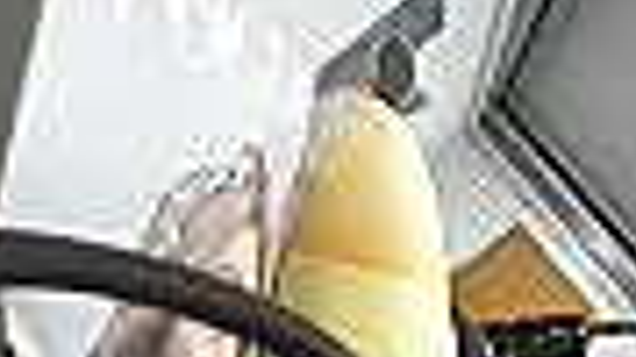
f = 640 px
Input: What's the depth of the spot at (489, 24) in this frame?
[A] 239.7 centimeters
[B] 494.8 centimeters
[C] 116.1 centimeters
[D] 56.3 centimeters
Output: [A]
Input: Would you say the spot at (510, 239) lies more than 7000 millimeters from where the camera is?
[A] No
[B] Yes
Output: [A]
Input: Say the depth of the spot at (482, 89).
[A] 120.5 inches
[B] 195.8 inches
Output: [A]
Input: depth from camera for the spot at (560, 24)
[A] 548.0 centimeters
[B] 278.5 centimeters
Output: [B]
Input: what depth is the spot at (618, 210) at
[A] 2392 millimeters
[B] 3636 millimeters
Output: [B]
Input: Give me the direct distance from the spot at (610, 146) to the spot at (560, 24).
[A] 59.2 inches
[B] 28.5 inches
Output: [B]
